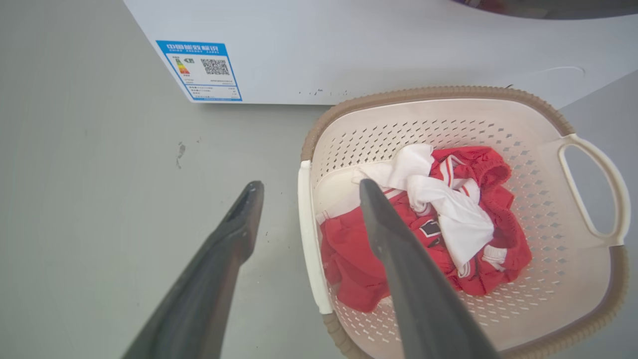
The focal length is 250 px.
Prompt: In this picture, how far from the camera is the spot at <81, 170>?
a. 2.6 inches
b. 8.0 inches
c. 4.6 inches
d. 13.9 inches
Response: d

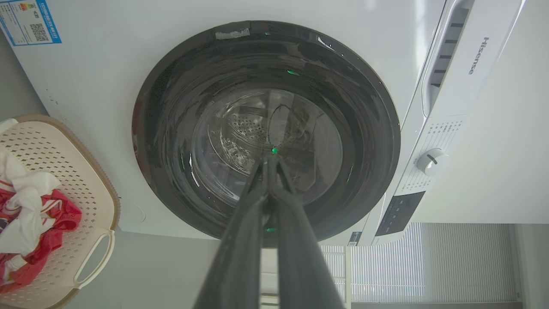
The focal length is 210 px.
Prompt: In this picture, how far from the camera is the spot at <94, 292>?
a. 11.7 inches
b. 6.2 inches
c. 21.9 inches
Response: c

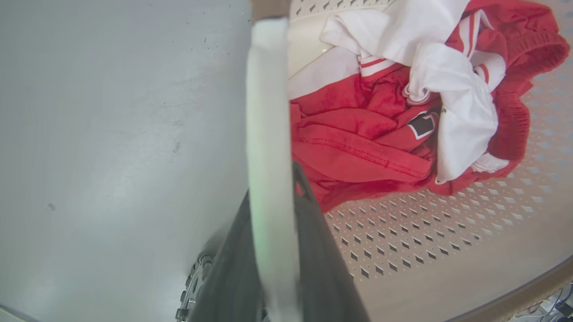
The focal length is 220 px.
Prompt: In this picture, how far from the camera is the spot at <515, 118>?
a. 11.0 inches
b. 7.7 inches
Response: b

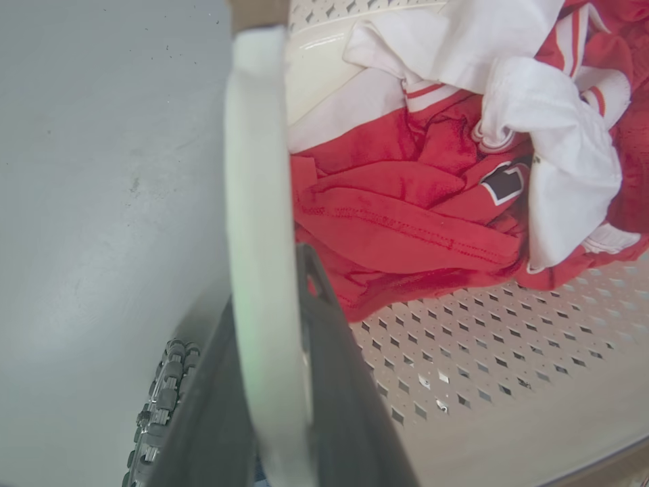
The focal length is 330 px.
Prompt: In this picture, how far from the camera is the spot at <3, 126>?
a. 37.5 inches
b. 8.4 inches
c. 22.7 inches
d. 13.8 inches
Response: d

